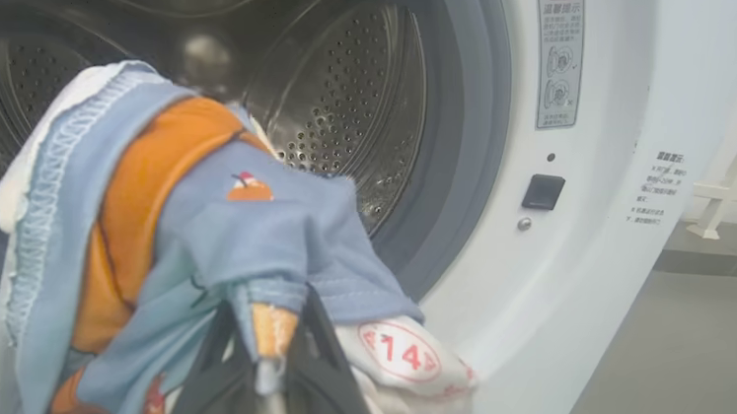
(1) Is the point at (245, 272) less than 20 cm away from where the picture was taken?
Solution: yes
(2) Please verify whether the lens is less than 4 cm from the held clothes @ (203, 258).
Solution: no
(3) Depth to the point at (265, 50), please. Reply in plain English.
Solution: The distance between the camera and the point at (265, 50) comes out to 57 cm.
